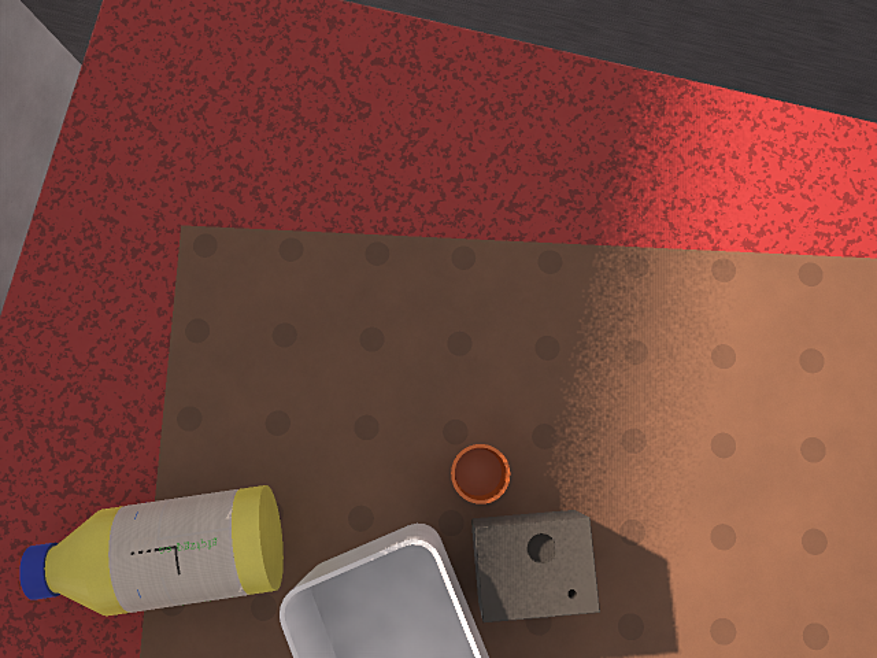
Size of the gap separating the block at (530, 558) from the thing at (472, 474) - 11mm
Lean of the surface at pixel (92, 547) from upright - 69°
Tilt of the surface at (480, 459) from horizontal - 0°
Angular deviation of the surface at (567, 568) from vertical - 90°
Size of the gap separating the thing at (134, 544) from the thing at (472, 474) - 107mm
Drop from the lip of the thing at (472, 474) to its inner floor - 33mm
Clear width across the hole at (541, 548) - 16mm
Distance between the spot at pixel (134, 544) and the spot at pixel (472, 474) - 195mm
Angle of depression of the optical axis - 82°
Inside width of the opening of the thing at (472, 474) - 30mm
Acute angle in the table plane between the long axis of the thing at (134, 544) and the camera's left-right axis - 8°
